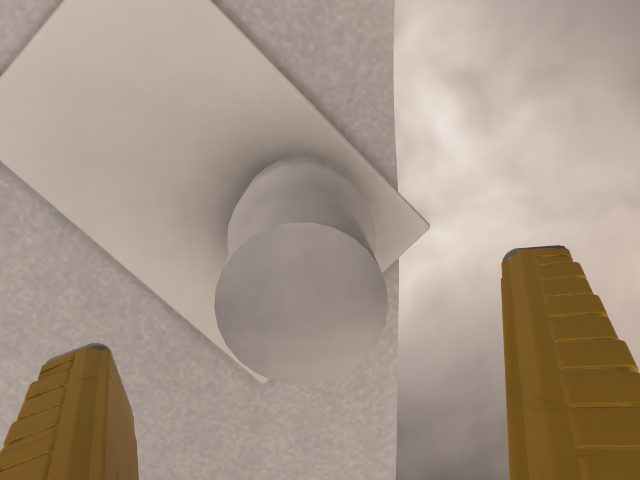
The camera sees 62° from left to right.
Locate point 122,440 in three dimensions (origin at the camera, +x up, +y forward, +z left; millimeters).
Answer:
(-49, 130, 49)

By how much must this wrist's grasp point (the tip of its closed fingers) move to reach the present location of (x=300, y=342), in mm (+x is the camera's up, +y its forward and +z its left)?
(-2, 0, 4)

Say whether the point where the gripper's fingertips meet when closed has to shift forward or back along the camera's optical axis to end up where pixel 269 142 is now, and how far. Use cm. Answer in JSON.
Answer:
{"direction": "forward", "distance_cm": 11.8}

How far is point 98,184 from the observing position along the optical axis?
11.30 inches

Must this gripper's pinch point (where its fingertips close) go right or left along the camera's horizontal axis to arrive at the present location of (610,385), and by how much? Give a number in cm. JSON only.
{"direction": "right", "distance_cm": 5.0}

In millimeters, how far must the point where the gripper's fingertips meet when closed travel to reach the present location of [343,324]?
11

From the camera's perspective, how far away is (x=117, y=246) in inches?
11.66

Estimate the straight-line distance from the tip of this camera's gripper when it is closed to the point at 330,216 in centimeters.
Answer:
4.1

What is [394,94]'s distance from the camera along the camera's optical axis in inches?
11.27

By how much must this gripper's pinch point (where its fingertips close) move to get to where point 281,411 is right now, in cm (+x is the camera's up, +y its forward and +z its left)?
(-7.7, 16.6, 2.2)

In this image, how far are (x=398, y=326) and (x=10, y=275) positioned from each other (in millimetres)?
229

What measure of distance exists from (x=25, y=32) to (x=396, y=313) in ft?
0.829

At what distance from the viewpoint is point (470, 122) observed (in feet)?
0.956

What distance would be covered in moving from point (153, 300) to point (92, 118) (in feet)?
0.351

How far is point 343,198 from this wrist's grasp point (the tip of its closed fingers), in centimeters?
8.5

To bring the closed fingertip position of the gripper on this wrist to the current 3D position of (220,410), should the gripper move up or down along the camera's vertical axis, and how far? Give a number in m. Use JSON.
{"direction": "down", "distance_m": 0.076}

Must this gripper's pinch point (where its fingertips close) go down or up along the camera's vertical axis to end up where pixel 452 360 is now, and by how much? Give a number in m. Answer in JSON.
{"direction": "down", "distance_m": 0.045}

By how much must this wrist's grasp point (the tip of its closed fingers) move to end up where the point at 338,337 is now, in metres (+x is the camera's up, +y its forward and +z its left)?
(-0.001, 0.002, -0.008)

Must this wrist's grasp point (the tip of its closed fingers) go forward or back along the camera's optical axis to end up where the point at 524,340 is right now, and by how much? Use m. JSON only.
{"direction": "back", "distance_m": 0.058}

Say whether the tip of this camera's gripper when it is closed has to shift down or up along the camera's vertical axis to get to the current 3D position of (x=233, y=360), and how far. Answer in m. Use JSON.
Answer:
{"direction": "down", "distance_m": 0.043}
